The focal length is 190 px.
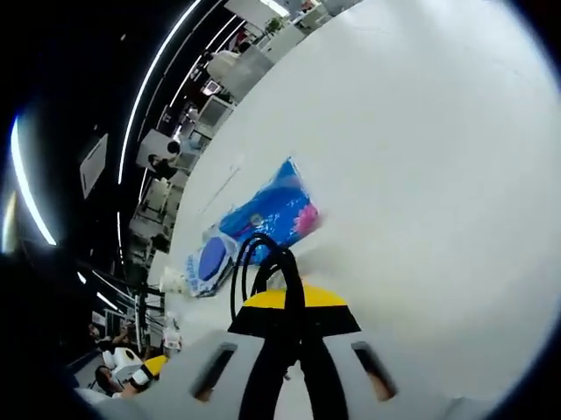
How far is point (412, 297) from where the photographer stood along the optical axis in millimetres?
90

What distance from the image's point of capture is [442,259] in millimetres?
85

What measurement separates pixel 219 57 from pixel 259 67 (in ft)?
4.299

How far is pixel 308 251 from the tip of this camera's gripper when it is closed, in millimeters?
46

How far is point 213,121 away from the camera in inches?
87.34

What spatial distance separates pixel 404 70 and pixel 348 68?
0.382 ft

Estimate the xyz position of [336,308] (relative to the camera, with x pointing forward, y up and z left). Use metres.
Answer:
(0.076, -0.050, -0.021)

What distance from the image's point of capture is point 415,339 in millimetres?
74

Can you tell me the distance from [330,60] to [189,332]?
703 mm

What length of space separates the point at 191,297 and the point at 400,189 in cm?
47.3

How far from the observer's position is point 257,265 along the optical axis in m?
0.216

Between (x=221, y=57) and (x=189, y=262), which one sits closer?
(x=189, y=262)

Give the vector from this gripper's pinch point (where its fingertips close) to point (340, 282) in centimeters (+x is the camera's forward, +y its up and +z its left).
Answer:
(0.7, -0.8, -2.8)

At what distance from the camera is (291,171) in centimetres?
18.7

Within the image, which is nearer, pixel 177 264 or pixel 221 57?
pixel 177 264

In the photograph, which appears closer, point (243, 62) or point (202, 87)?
point (243, 62)

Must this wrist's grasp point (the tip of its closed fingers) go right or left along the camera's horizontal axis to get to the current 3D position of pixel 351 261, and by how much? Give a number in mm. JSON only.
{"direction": "right", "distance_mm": 37}

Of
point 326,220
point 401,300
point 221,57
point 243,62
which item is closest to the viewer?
point 401,300

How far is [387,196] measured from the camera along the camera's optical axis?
13.4cm

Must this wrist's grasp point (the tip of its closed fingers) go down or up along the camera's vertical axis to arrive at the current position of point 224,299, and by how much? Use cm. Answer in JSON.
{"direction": "down", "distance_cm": 9.6}

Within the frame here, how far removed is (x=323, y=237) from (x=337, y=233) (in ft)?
0.046

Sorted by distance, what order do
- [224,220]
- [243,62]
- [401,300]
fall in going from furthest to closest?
1. [243,62]
2. [224,220]
3. [401,300]

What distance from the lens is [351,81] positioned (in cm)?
22.4

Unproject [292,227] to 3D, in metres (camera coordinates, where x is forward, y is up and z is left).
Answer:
(0.190, -0.024, -0.001)

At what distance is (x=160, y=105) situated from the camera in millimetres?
3902

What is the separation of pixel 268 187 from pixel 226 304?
191 millimetres

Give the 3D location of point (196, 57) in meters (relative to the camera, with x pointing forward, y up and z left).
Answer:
(3.673, 4.375, 2.821)
